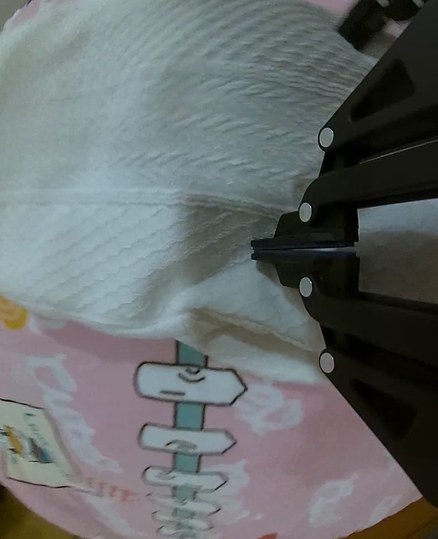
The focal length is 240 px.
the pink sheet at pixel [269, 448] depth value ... 0.17 metres
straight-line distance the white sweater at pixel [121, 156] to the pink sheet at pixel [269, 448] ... 0.25 metres
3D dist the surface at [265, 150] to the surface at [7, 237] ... 0.17 metres
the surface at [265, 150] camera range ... 0.11 metres
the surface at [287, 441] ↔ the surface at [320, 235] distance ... 0.19 metres
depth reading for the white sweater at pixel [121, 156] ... 0.11 metres
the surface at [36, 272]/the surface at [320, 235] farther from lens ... The surface at [36, 272]
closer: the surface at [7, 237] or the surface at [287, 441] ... The surface at [7, 237]
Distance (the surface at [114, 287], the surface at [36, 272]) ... 0.06 metres
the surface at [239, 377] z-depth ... 0.16 metres
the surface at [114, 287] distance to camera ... 0.12 metres
